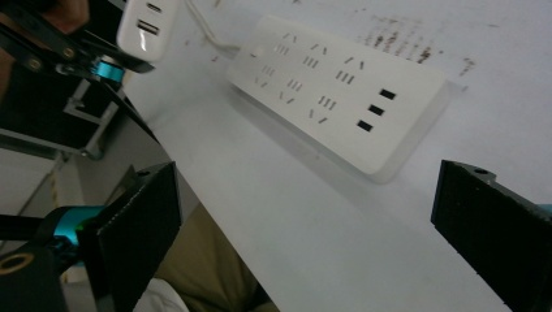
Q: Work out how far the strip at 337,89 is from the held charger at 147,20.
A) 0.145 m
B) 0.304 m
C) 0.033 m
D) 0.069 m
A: A)
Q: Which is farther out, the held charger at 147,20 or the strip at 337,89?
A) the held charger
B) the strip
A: B)
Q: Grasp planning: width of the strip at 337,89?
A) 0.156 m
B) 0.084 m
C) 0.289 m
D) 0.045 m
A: B)
